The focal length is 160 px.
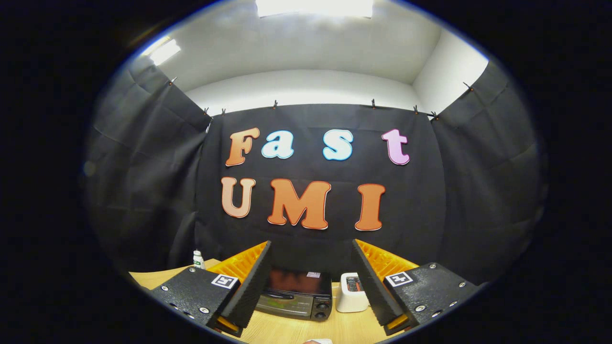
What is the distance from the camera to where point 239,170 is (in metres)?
0.915

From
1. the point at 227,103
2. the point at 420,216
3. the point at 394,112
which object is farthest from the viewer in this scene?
the point at 227,103

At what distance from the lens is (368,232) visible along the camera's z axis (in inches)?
28.52

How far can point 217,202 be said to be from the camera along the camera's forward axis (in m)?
0.877

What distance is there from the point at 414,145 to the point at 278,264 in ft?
3.761

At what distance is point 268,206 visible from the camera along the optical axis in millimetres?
830

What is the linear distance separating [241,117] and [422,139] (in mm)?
1325

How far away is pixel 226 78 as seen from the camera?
1729 mm

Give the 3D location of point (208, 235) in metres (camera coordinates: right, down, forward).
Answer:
(-0.696, 0.441, 0.823)

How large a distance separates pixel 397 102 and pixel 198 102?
112.88 inches

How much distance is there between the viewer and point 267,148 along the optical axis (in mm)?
926

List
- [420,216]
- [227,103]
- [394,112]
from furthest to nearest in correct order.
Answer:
[227,103]
[394,112]
[420,216]

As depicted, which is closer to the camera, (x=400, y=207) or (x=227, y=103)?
(x=400, y=207)

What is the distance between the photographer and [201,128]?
100.0cm

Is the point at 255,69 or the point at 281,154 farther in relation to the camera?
the point at 255,69

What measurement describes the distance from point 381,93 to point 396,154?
4.501ft

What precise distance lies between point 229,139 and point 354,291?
1229 millimetres

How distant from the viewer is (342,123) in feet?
2.986

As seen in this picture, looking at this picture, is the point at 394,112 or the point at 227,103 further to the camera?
the point at 227,103

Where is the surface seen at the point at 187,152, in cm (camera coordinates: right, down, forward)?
(-91.0, -21.6, 86.7)

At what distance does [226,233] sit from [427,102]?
8.990ft

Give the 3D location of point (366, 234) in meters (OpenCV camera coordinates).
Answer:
(0.286, 0.333, 0.722)

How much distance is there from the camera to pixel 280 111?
1.001 metres
